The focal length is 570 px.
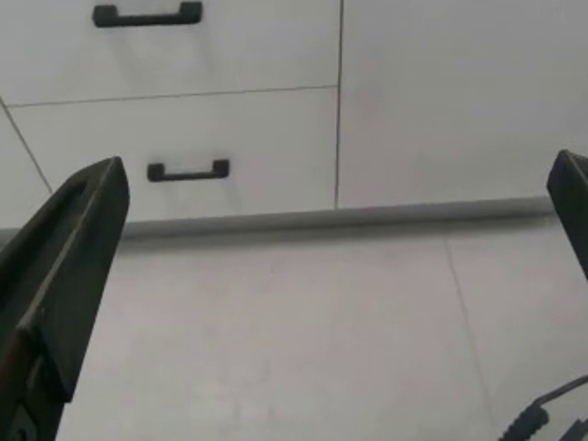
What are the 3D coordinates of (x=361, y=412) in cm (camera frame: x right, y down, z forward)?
(8.9, 25.2, 75.7)

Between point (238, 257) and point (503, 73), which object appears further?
point (238, 257)

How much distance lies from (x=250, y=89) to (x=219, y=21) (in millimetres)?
92

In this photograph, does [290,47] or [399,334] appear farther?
[399,334]

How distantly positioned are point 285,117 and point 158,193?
21.6 centimetres

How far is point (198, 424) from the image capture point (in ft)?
2.467

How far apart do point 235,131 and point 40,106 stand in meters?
0.220

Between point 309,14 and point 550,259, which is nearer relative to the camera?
point 309,14

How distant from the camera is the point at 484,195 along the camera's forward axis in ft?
2.684

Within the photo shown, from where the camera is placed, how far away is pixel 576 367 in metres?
0.779

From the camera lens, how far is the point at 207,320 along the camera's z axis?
83.6cm

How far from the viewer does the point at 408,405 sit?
75.9cm

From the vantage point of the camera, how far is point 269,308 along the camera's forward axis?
0.846 meters

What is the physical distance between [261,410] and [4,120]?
478mm

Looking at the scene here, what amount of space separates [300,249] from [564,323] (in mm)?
401

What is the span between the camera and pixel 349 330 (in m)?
0.822

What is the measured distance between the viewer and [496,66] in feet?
2.073

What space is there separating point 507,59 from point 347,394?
1.531 ft

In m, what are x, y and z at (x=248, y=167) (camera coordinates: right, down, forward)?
(-0.058, -0.069, 0.741)

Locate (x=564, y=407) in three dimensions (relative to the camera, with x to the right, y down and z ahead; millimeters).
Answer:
(355, 244, 747)

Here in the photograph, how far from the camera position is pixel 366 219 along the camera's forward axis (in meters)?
0.922
